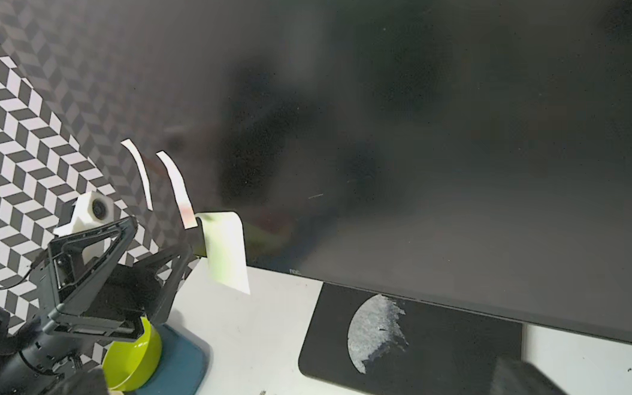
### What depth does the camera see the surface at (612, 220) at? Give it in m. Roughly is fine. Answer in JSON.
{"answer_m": 0.17}

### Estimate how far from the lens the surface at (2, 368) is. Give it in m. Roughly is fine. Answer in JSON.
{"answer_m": 0.34}

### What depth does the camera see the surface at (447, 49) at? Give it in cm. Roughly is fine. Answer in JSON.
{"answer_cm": 16}

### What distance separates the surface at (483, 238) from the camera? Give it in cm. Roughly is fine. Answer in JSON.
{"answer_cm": 21}

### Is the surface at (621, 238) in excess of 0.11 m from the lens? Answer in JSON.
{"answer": true}

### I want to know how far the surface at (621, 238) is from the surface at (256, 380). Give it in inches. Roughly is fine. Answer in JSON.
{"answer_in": 18}

